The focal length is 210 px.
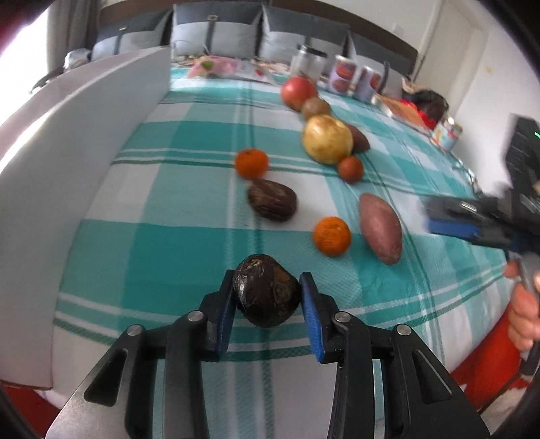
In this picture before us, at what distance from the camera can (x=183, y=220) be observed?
161 millimetres

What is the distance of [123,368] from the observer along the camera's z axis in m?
0.04

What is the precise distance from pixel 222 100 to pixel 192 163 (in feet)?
0.63

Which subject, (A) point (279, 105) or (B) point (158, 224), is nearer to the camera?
(B) point (158, 224)

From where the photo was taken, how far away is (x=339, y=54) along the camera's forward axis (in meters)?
1.00

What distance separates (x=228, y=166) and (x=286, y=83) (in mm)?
224

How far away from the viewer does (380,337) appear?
0.07 metres

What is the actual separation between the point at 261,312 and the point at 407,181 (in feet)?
1.03

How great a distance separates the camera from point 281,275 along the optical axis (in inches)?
4.22

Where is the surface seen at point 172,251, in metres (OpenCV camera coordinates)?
(-0.071, 0.021, 0.143)

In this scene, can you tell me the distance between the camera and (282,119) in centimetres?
30.5

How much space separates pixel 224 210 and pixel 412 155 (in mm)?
421

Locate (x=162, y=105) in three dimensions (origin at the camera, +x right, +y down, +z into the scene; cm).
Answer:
(-18.0, -20.2, 28.3)

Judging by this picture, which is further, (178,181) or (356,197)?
(356,197)

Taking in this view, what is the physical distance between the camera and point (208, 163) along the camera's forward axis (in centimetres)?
20.7

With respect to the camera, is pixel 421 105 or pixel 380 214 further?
pixel 421 105

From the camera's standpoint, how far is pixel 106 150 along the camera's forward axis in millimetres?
165
